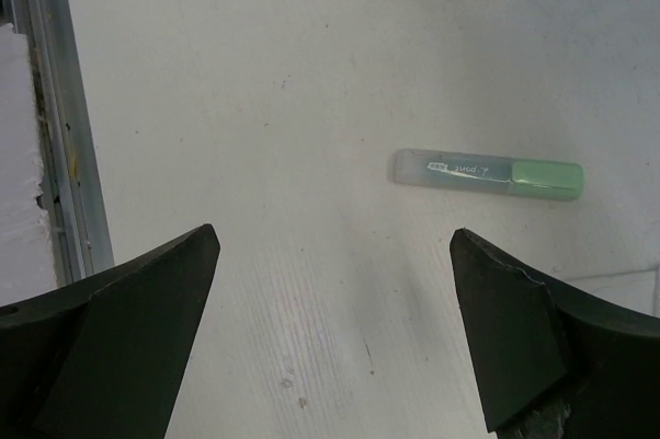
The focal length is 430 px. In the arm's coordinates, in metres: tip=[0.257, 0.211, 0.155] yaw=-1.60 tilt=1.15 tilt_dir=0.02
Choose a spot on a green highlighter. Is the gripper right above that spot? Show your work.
Green highlighter: at (488, 175)
Where the gripper would land: (362, 270)
Offset right in the image ≈ 0.081 m
Offset up in the image ≈ 0.058 m
Image right, in the arm's axes = (cos(yaw), sin(yaw)) = (cos(-1.60), sin(-1.60)) = (-0.029, -1.000)
Image up, in the arm's axes = (-sin(yaw), cos(yaw)) = (1.000, -0.029)
Move = offset right * image right + offset up * image up = 0.081 * (-0.029, -1.000) + 0.058 * (1.000, -0.029) = (0.056, -0.083) m
New position = tip + move = (0.257, 0.211) + (0.056, -0.083) = (0.313, 0.128) m
Distance to move = sqrt(0.056^2 + (-0.083)^2) = 0.100 m
Lined up (within 0.02 m)? 0.100 >= 0.02, so no
